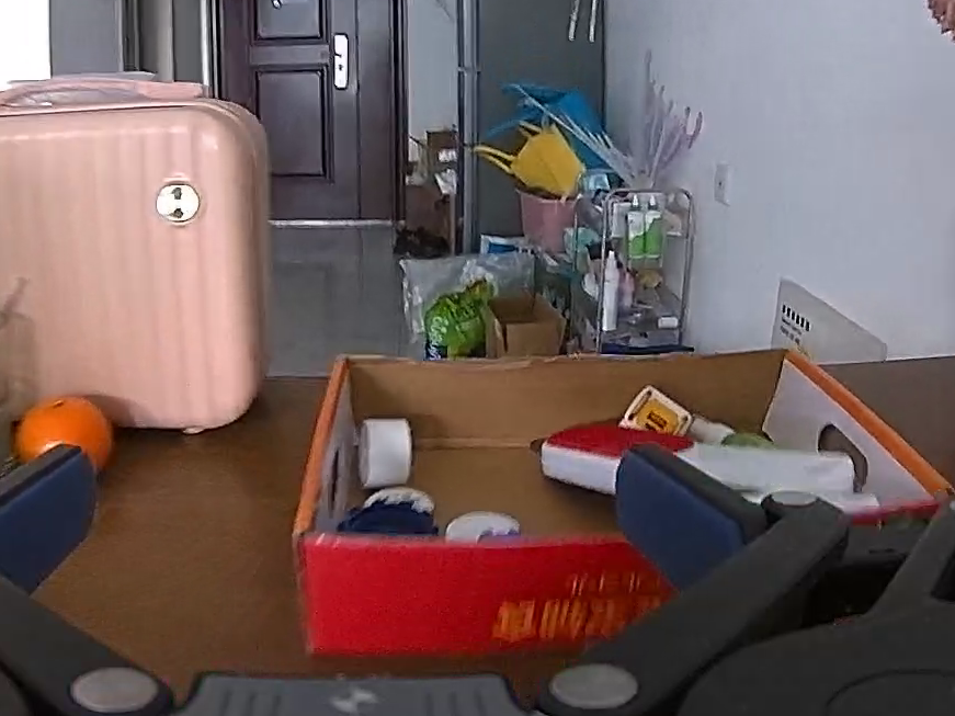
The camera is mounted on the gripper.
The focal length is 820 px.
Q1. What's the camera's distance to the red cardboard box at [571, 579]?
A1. 0.335 m

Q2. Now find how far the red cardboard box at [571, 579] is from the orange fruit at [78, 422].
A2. 0.327 m

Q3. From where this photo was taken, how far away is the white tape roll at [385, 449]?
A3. 0.493 m

